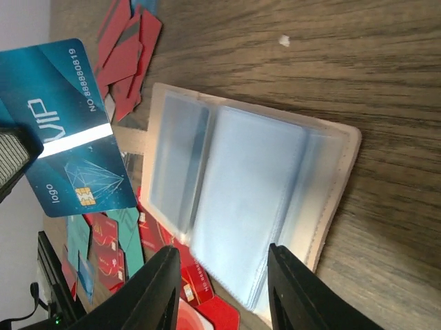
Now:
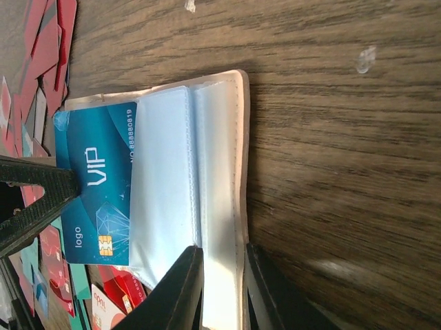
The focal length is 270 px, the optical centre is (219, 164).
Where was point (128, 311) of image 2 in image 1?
[189, 299]
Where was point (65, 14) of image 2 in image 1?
[148, 33]
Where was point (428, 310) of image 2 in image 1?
out of view
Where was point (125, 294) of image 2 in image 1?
[187, 283]
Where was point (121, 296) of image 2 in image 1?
[183, 286]
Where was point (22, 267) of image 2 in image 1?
[67, 254]
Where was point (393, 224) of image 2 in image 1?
out of view
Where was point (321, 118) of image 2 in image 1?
[407, 145]
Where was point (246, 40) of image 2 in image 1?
[339, 75]
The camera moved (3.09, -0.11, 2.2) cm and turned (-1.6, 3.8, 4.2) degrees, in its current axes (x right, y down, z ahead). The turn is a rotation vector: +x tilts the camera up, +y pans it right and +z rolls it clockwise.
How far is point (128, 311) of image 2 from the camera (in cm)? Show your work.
In image 1: (189, 299)
Lens distortion: small
Corrected for the turn = (189, 299) rotated by (1.6, -3.8, -4.2) degrees = (181, 293)
Shift in x = 181 - 128 = 53 px
Pixels from centre = 181 - 219 = -38 px
Depth = (focal length * move right - pixels from centre * move ahead) / shift = (270 * 3.09 - (-38) * 2.2) / 53 = (834.3 - (-83.6)) / 53 = 917.9 / 53 = 17.3 cm
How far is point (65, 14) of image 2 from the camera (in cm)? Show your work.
In image 1: (148, 33)
Lens distortion: small
Corrected for the turn = (148, 33) rotated by (1.6, -3.8, -4.2) degrees = (117, 27)
Shift in x = 117 - 65 = 52 px
Pixels from centre = 117 - 219 = -102 px
Depth = (focal length * move right - pixels from centre * move ahead) / shift = (270 * 3.09 - (-102) * 2.2) / 52 = (834.3 - (-224.4)) / 52 = 1058.7 / 52 = 20.4 cm
